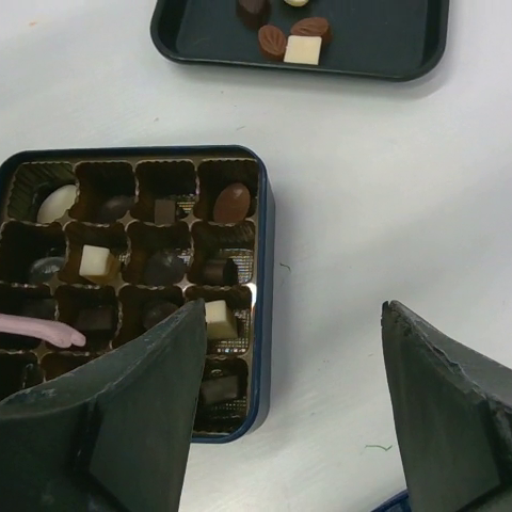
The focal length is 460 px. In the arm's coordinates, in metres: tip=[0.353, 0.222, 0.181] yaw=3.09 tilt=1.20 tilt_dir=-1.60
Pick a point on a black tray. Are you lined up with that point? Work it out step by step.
Black tray: at (385, 47)
Going straight down, the gripper lands at: (307, 360)
Offset right in the image ≈ 0.066 m
Offset up in the image ≈ 0.255 m
Image right, in the arm's axes = (cos(yaw), sin(yaw)) = (cos(3.09), sin(3.09)) = (-0.999, 0.052)
Image up, in the arm's axes = (-sin(yaw), cos(yaw)) = (-0.052, -0.999)
Move = offset right × image right + offset up × image up = 0.066 × (-0.999, 0.052) + 0.255 × (-0.052, -0.999) = (-0.079, -0.251) m
Target = tip + move = (0.353, 0.222) + (-0.079, -0.251) = (0.274, -0.029) m
Length of the move = √((-0.079)² + (-0.251)²) = 0.263 m
Lined up (within 0.02 m)? 0.263 ≥ 0.02, so no
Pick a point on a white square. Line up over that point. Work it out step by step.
White square: at (304, 45)
Going straight down, the gripper lands at: (307, 360)
Offset right in the image ≈ -0.001 m
Offset up in the image ≈ 0.246 m
Image right, in the arm's axes = (cos(yaw), sin(yaw)) = (cos(3.09), sin(3.09)) = (-0.999, 0.052)
Image up, in the arm's axes = (-sin(yaw), cos(yaw)) = (-0.052, -0.999)
Move = offset right × image right + offset up × image up = -0.001 × (-0.999, 0.052) + 0.246 × (-0.052, -0.999) = (-0.012, -0.246) m
Target = tip + move = (0.353, 0.222) + (-0.012, -0.246) = (0.341, -0.024) m
Length of the move = √((-0.012)² + (-0.246)²) = 0.246 m
Lined up before moving (within 0.02 m)? 0.246 ≥ 0.02, so no
